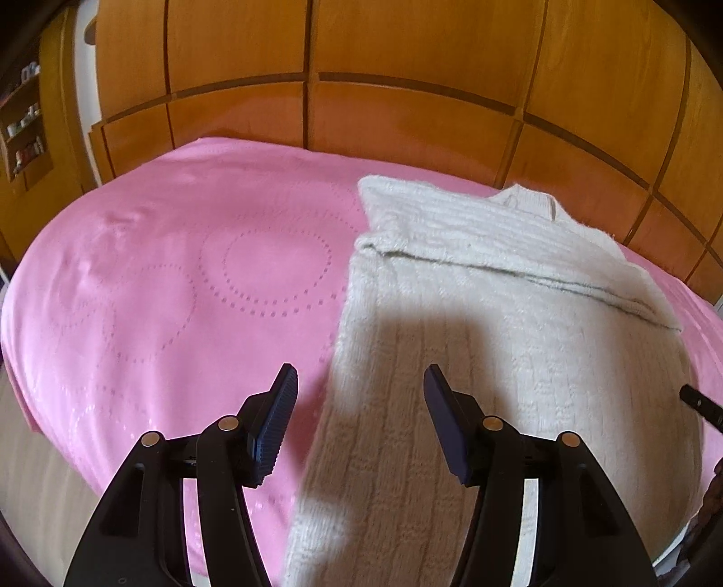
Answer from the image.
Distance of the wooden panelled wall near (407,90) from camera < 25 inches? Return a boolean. true
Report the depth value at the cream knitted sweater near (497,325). about 7.9 inches
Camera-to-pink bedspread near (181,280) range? about 8.4 inches
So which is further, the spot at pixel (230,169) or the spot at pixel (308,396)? the spot at pixel (230,169)
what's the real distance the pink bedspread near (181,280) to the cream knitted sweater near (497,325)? about 10.6 inches
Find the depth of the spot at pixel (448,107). about 15.0 inches
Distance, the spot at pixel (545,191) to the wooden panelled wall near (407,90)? about 12.9 inches
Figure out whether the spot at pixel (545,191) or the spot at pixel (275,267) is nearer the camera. the spot at pixel (275,267)
